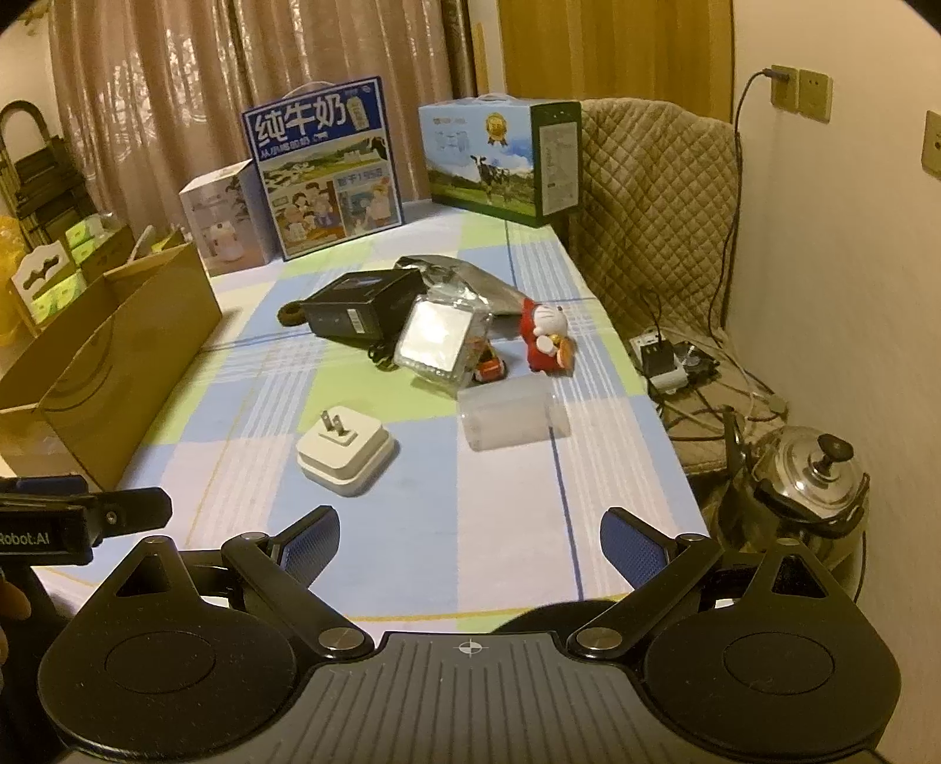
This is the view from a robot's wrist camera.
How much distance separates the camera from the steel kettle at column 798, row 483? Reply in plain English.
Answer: The steel kettle at column 798, row 483 lies at roughly 0.445 m from the camera.
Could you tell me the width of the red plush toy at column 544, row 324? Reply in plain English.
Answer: The red plush toy at column 544, row 324 is roughly 0.042 m across.
